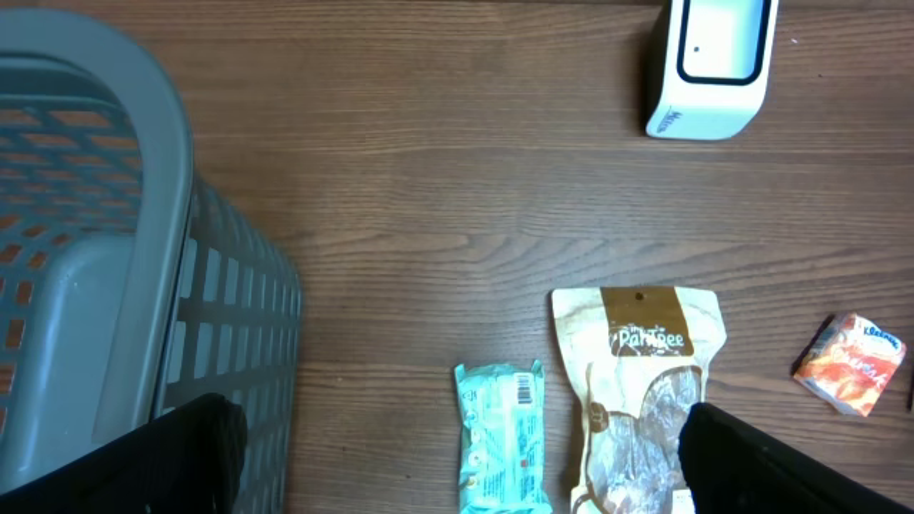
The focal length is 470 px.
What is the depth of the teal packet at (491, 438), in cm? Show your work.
True size ≈ 6.8 cm
Edge pixels: (461, 440), (542, 437)
Size in the image = √((542 - 461)² + (440 - 437)²) = 81 px
Depth = focal length × true size / size in the image = 470 × 6.8 / 81 = 39.5 cm
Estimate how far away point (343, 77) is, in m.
0.47
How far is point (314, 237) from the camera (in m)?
0.44
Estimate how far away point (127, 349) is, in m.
0.13
